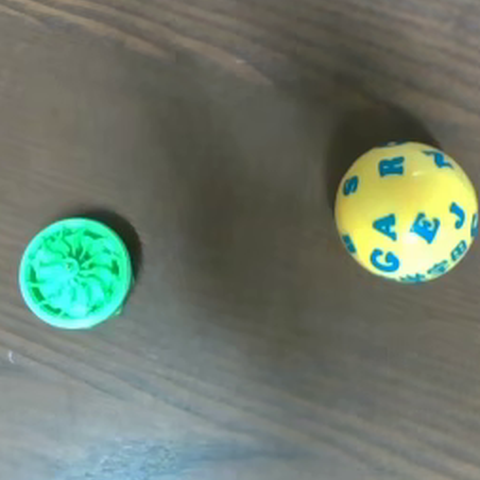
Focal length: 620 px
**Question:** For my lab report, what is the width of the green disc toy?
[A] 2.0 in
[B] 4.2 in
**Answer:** A

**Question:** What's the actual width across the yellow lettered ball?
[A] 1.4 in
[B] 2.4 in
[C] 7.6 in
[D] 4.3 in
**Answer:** B

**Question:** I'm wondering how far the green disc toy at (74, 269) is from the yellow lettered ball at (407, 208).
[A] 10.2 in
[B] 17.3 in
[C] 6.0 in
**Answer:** C

